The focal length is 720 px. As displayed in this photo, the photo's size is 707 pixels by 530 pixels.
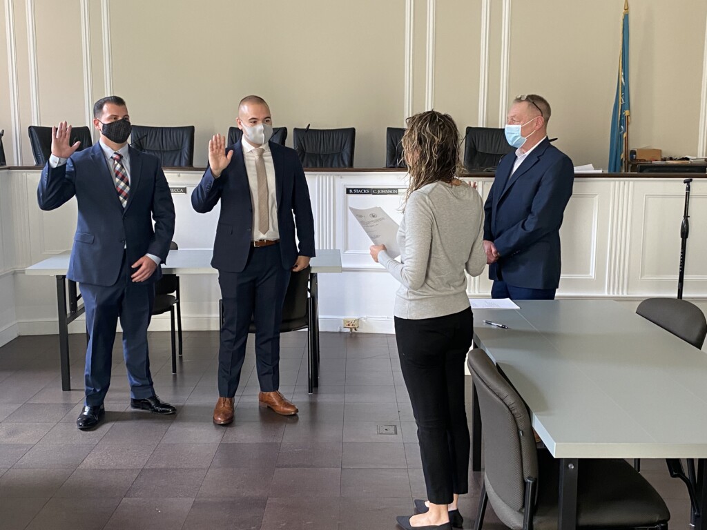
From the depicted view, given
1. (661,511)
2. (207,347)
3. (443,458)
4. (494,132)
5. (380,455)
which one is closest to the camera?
(661,511)

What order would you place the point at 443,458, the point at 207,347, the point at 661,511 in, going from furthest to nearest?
1. the point at 207,347
2. the point at 443,458
3. the point at 661,511

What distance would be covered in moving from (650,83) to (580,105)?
0.75 meters

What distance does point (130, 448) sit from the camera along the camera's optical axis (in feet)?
11.7

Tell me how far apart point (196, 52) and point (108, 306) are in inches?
177

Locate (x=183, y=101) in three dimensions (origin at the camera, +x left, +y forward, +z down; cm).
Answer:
(180, 761, -174)

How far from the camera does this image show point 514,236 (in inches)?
144

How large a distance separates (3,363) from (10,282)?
88cm

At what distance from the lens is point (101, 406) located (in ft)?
13.0

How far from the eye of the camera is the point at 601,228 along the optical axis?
5.44 m

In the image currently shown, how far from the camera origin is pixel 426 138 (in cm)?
241

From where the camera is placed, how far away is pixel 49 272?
4.23 m

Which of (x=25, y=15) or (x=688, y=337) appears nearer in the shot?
(x=688, y=337)

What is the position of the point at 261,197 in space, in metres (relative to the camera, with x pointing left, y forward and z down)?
(0.48, 3.72, -0.35)

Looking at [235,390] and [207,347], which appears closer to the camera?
[235,390]

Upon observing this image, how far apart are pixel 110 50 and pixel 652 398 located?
6789mm

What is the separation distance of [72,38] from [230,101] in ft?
5.55

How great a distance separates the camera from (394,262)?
254 centimetres

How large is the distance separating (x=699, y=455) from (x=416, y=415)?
3.36ft

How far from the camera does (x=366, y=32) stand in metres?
7.52

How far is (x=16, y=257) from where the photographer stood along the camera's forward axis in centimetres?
568

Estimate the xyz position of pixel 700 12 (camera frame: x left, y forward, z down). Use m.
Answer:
(-3.59, 7.41, -2.62)

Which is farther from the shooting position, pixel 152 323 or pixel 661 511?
pixel 152 323
